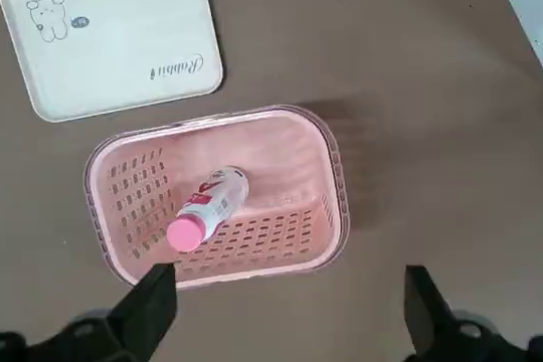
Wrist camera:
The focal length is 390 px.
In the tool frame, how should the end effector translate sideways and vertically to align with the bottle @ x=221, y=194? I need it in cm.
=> left 11.5 cm, down 5.7 cm
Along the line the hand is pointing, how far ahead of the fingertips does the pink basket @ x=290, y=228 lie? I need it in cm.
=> 39.3 cm
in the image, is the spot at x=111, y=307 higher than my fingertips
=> no
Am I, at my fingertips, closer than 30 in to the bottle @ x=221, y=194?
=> yes
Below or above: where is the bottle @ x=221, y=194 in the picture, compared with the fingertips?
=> above
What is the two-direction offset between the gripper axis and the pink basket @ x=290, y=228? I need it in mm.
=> left 32 mm, down 122 mm
